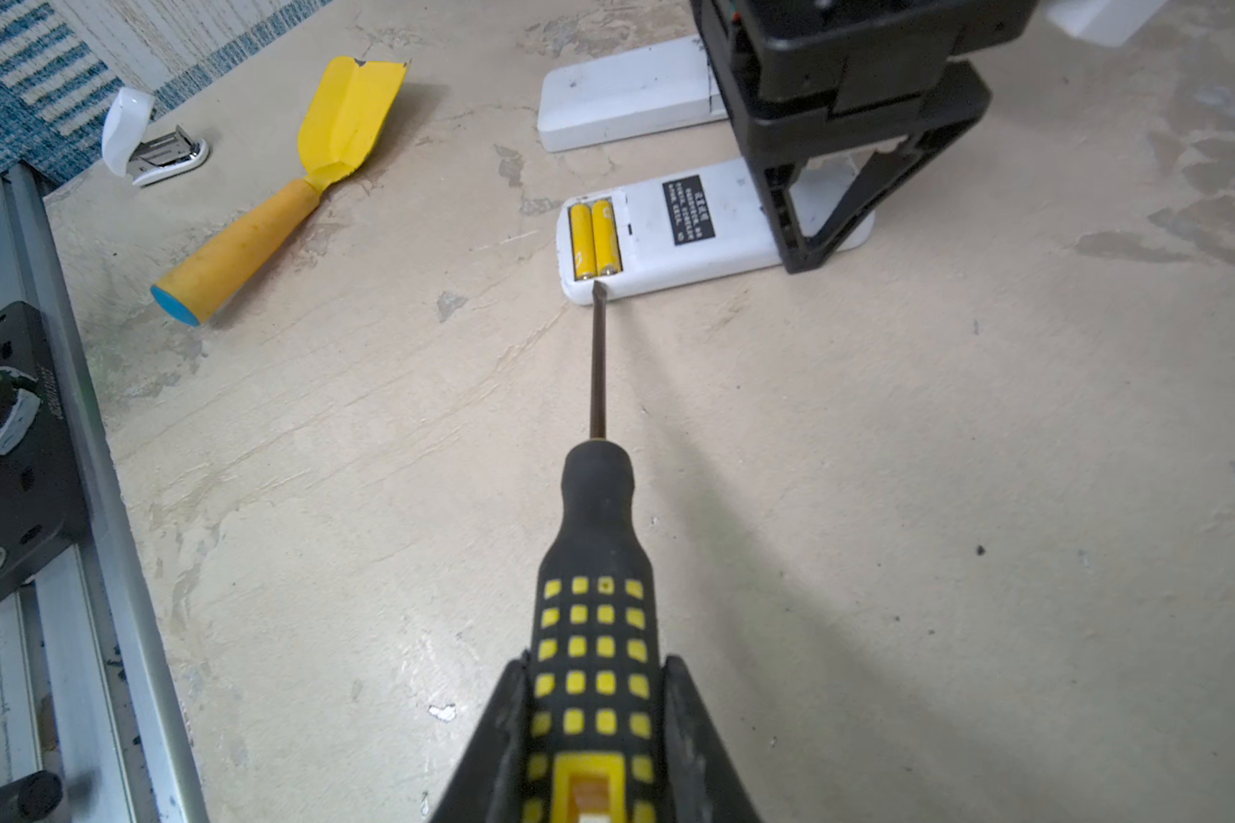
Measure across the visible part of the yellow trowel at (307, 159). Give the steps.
True span ≈ 19.9 cm
Edge pixels: (181, 320), (385, 62)
Span in the image = √((385 − 181)² + (320 − 62)²) = 329 px
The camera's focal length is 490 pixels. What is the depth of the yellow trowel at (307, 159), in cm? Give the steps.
Depth = focal length × true span ÷ span in the image = 490 × 19.9 ÷ 329 = 29.6 cm
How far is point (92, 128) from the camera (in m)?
0.448
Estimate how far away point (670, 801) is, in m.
0.064
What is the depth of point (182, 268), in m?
0.250
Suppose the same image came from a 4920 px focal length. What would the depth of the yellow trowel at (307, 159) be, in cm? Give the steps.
Depth = focal length × true span ÷ span in the image = 4920 × 19.9 ÷ 329 = 297.6 cm
